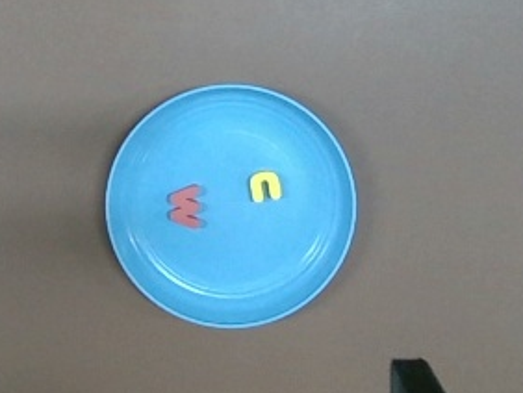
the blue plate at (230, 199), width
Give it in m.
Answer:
0.197 metres
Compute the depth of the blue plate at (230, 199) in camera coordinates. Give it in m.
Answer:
0.584 metres
